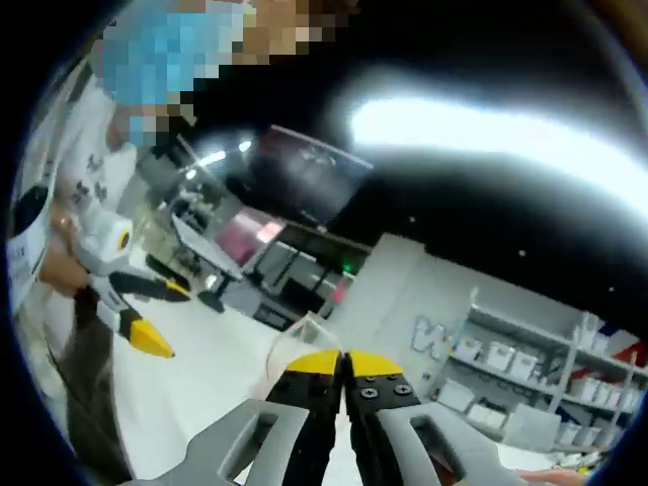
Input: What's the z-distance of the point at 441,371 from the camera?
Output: That's 2.3m.
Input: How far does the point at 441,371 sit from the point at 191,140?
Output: 6.1m
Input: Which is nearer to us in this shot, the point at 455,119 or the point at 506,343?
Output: Going with the point at 455,119.
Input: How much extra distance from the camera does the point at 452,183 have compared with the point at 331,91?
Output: About 0.3m further away.
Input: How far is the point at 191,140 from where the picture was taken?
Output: Approximately 3.4m.
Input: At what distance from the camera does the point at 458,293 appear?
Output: I'd say 2.8m.
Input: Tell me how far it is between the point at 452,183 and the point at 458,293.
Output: They're about 1.6m apart.
